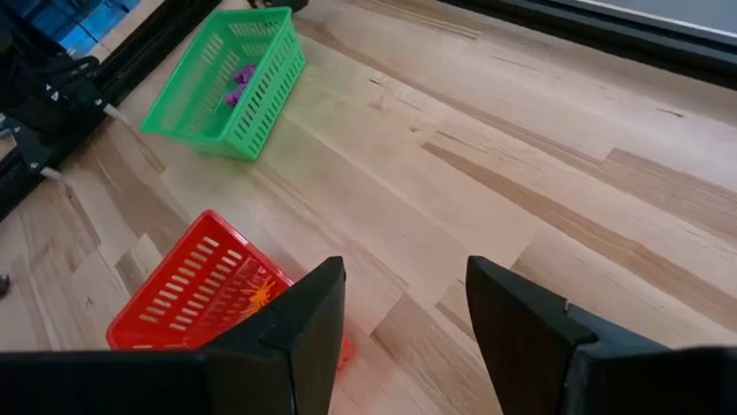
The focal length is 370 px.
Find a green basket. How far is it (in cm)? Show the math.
Position in the image: (247, 36)
Edges: (186, 54), (283, 104)
Size in pixels = sqrt((283 - 186)^2 + (104 - 54)^2) = 109 px
Physical size ≈ 11.3 cm
Depth = focal length * physical size / size in pixels = 370 * 11.3 / 109 = 38.4 cm
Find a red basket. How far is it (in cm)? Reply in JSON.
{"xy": [215, 280], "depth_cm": 29.8}
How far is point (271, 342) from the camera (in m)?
0.059
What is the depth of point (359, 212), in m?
0.297
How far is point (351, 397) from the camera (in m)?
0.241
